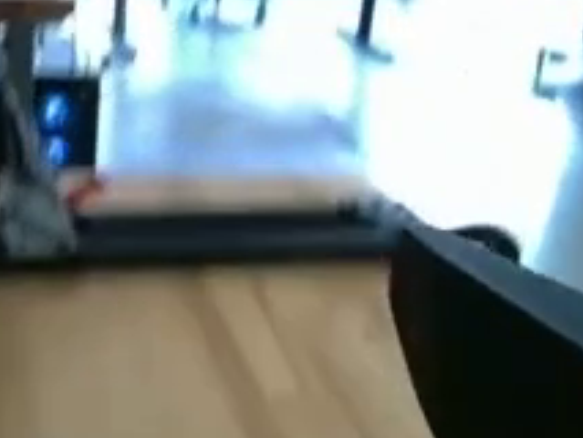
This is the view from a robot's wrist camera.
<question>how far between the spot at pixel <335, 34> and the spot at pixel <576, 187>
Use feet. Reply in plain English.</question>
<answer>About 5.5 ft, straight-line.</answer>
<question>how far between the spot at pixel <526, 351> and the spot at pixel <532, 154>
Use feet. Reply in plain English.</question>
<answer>About 11.3 ft, straight-line.</answer>
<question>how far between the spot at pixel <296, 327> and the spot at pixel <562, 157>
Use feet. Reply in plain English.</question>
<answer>About 9.8 ft, straight-line.</answer>
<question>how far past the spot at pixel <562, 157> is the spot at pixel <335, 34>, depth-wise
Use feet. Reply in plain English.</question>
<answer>3.5 ft more distance.</answer>
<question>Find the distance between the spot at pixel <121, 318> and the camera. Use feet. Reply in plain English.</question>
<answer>Close to 2.0 ft.</answer>
